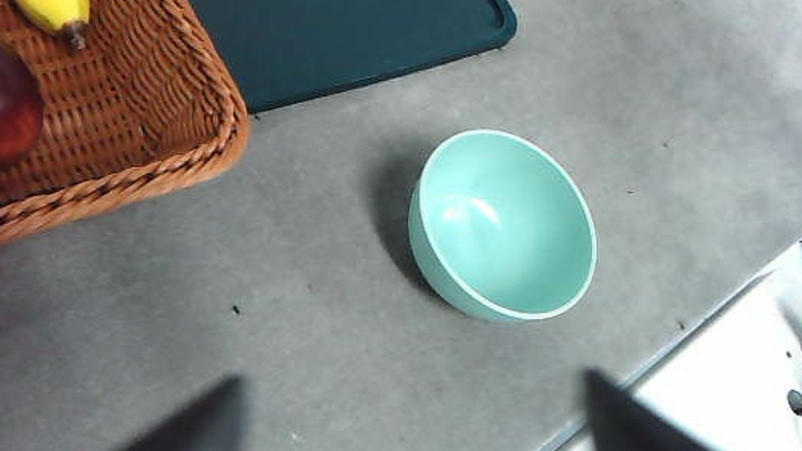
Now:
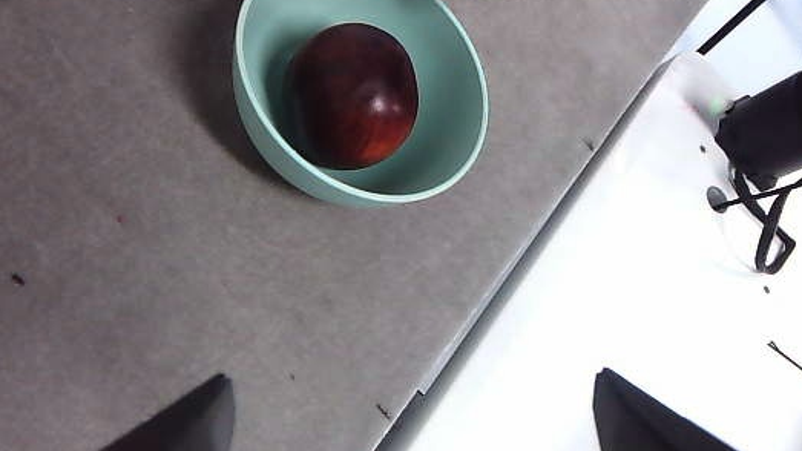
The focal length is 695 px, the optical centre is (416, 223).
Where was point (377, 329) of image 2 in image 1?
[474, 423]
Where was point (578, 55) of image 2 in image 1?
[682, 250]
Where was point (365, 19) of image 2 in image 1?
[512, 185]
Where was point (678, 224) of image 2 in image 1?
[756, 415]
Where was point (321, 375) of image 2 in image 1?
[423, 445]
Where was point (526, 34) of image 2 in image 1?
[638, 223]
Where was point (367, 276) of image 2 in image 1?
[474, 379]
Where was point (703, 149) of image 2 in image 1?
[789, 355]
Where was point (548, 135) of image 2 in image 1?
[644, 307]
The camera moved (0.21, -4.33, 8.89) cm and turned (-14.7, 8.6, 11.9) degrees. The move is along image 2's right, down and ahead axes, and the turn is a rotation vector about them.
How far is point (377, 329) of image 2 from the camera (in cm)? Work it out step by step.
In image 1: (474, 423)
Lens distortion: small
Corrected for the turn = (474, 423) rotated by (14.7, -8.6, -11.9) degrees = (390, 235)
Shift in y = 235 - 329 = -94 px
Pixels from centre = 235 - 223 = 12 px
Depth = (focal length × move down - pixels from centre × move ahead) / shift = (695 × (-4.33) - 12 × 8.89) / (-94) = (-3009.35 - 106.68) / (-94) = -3116.03 / (-94) = 33.1 cm
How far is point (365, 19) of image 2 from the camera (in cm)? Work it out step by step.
In image 1: (512, 185)
Lens distortion: small
Corrected for the turn = (512, 185) rotated by (14.7, -8.6, -11.9) degrees = (380, -8)
Shift in y = -8 - 19 = -27 px
Pixels from centre = -8 - 223 = -231 px
Depth = (focal length × move down - pixels from centre × move ahead) / shift = (695 × (-4.33) - (-231) × 8.89) / (-27) = (-3009.35 - (-2053.59)) / (-27) = -955.76 / (-27) = 35.4 cm
